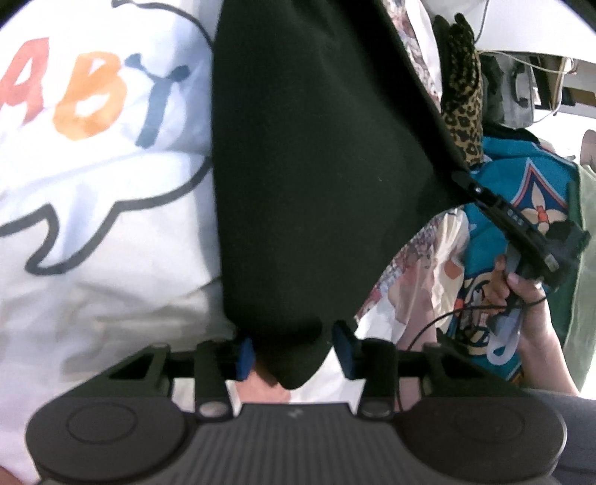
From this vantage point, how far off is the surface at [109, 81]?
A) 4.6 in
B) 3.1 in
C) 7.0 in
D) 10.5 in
B) 3.1 in
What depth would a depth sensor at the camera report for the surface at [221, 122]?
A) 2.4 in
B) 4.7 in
B) 4.7 in
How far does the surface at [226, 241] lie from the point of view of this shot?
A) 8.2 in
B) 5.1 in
B) 5.1 in
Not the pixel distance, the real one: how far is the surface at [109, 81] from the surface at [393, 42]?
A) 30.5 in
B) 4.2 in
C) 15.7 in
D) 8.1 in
D) 8.1 in
